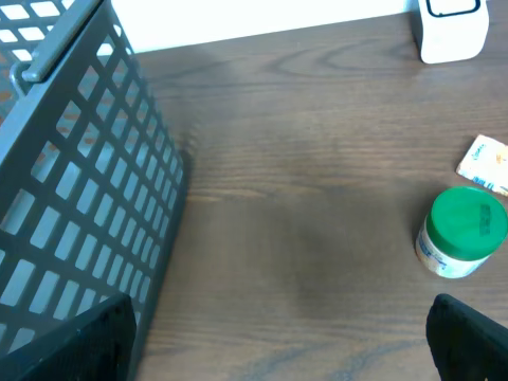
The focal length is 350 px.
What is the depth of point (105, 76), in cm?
26.8
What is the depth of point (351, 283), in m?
0.379
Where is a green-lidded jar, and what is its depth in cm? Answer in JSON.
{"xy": [465, 227], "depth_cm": 30.7}
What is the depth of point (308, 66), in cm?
56.4
